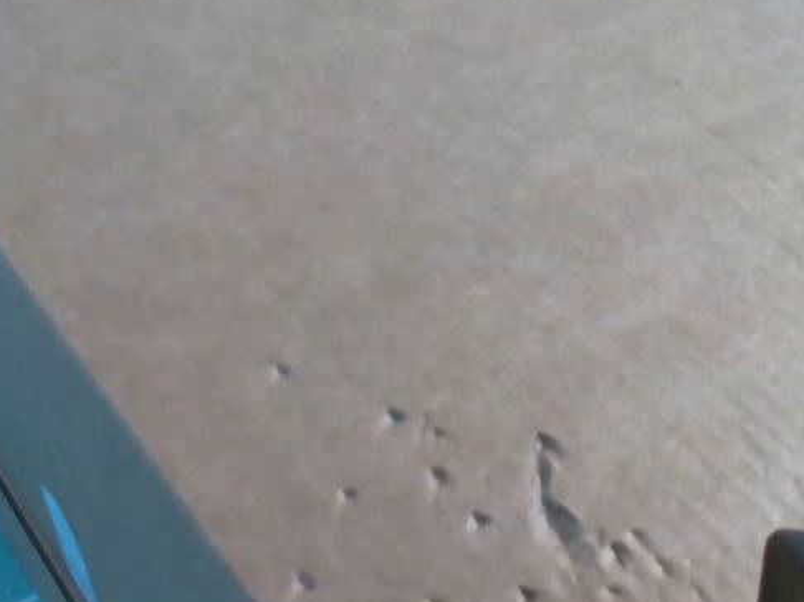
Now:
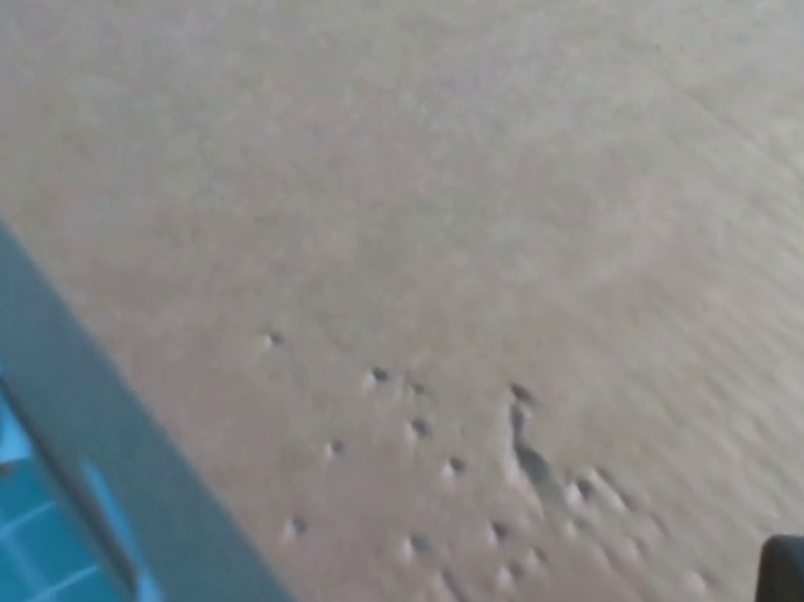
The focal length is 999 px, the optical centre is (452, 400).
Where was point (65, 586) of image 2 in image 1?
out of view
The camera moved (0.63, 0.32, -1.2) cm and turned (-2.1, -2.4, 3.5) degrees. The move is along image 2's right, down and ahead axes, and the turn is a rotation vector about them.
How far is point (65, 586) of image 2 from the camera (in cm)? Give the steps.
In image 1: out of view, so can't triangulate
Estimated depth ~ 41.1 cm
